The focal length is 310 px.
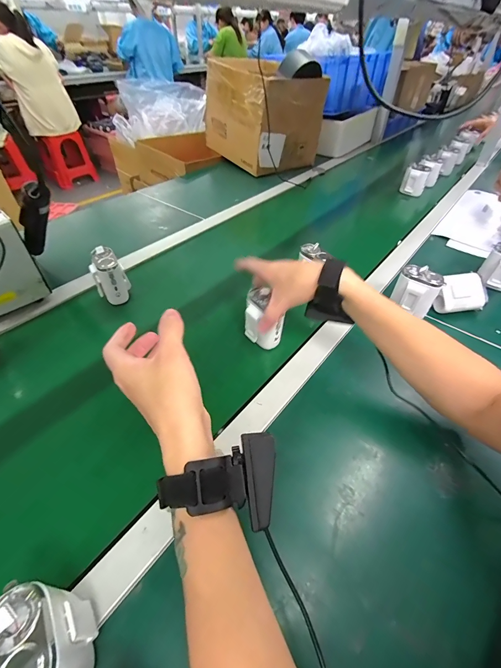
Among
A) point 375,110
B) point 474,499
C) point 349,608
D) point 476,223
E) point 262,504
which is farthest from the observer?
point 375,110

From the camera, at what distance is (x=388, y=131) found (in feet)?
4.92

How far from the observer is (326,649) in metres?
0.26

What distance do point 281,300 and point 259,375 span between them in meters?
0.19

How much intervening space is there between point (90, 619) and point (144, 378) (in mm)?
204

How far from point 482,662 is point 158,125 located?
5.793 feet

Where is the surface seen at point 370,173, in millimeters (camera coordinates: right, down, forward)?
(440, -591, 1131)

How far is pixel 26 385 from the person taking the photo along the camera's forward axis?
0.52 meters

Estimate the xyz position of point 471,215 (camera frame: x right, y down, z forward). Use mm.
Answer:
(641, -343, 890)

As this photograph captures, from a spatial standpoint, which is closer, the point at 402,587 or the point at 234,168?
the point at 402,587

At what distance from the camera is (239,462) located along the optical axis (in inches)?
9.65

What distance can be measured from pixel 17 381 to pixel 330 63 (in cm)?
131.7

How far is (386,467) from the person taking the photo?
1.222 feet

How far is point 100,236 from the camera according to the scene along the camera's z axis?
913mm

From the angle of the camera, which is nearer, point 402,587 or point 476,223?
point 402,587

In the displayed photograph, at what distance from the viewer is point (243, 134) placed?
3.337 feet

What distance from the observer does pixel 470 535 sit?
1.057ft

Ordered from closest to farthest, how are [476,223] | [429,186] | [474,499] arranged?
[474,499] → [476,223] → [429,186]

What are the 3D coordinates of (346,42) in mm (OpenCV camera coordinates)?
(302, -919, 969)

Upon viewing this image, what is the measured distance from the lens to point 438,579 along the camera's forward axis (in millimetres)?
299

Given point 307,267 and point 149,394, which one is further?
point 307,267

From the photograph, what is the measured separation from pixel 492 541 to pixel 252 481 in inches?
10.92

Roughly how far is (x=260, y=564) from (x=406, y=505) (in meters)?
0.20
